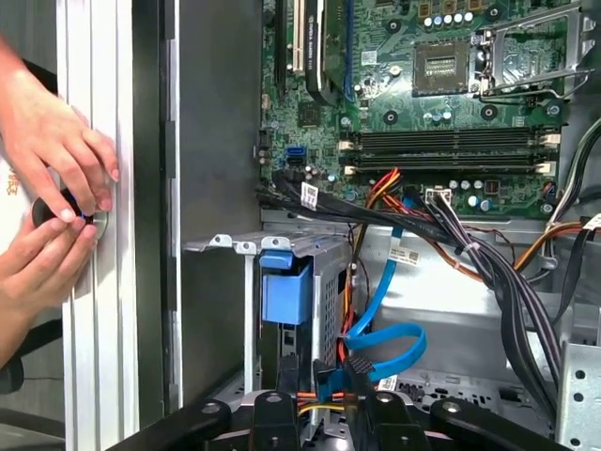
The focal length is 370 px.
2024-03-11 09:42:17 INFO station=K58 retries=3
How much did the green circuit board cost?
Can't tell from the photo.
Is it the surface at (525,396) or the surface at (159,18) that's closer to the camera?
The surface at (159,18).
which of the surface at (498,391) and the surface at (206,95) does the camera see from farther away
The surface at (498,391).
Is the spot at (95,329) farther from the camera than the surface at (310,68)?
Yep.
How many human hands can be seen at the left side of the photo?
There are two hands.
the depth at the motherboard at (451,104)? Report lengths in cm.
Around 30 centimeters.
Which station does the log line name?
K58
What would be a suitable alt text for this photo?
An open computer case with a green circuit board and bundled cables, beside a person's hands holding a small object.
